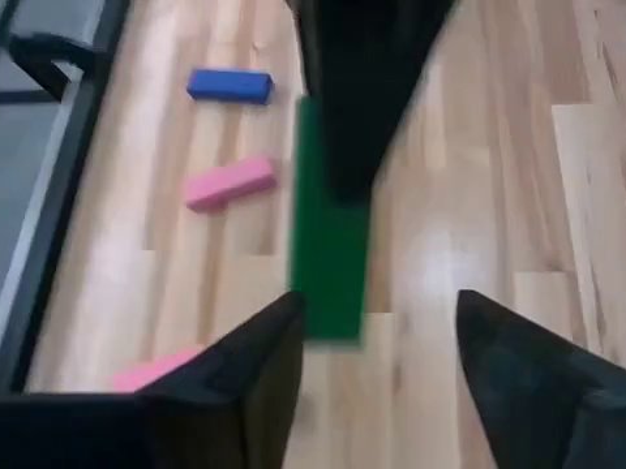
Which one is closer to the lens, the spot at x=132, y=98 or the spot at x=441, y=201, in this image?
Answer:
the spot at x=441, y=201
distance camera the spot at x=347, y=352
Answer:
0.296 meters
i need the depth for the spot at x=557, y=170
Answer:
0.311 meters
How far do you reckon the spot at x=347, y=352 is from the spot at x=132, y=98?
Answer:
0.311 meters
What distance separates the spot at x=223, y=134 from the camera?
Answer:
0.380 meters
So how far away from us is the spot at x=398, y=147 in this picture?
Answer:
0.344 meters
